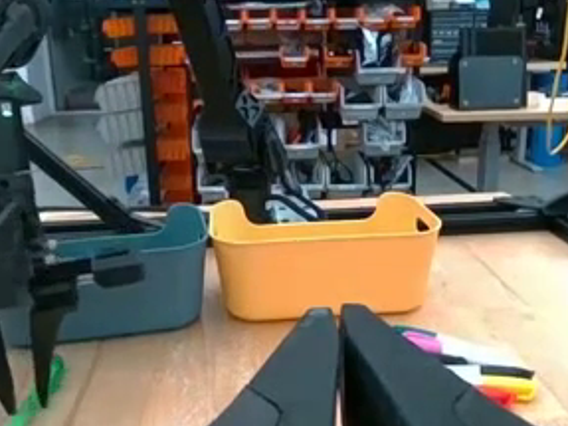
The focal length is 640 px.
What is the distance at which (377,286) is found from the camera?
1.816 ft

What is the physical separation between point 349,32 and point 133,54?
99.6cm

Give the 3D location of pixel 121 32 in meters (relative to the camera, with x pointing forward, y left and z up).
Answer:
(2.734, 0.698, 0.772)

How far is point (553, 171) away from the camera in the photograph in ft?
12.015

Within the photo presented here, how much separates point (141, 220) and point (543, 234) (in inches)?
18.82

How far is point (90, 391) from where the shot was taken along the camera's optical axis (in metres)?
0.461

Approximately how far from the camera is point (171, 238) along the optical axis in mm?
638

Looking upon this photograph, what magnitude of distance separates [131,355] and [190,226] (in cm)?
15.6

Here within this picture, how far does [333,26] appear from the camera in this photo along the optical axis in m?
2.324

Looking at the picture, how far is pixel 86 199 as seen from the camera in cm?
73.4

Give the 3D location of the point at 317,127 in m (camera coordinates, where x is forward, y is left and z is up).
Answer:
(2.410, -0.123, 0.318)

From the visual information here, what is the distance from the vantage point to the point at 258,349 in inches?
20.38

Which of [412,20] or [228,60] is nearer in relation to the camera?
[228,60]

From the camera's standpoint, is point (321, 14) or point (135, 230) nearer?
point (135, 230)

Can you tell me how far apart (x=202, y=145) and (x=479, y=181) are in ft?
7.455

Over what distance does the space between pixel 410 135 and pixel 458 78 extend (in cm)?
27.3

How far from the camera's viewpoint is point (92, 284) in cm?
51.5

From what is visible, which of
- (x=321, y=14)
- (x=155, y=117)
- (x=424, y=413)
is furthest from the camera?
(x=155, y=117)

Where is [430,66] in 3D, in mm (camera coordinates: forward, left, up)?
(2635, -595, 597)

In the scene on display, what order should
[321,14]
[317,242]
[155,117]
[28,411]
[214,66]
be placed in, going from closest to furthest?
[28,411]
[317,242]
[214,66]
[321,14]
[155,117]

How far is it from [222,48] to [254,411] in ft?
2.014

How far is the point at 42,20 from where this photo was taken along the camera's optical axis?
0.406 meters
